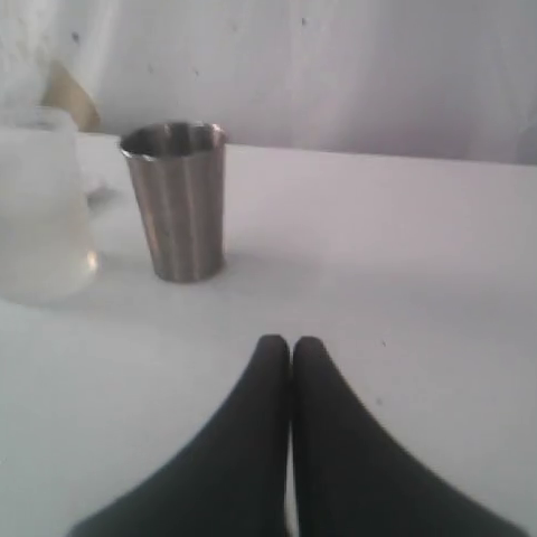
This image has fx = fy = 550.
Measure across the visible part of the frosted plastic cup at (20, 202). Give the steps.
Actual size ≈ 15.4 cm
Opposite edges: (5, 111), (37, 302)
Apparent size = √((37 − 5)² + (302 − 111)²) = 194 px
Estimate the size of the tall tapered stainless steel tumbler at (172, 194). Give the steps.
Actual size ≈ 13.4 cm
Opposite edges: (172, 123), (172, 281)
Apparent size = 281 − 123 = 158 px
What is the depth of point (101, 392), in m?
0.363
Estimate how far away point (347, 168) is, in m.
0.713
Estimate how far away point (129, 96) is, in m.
0.842
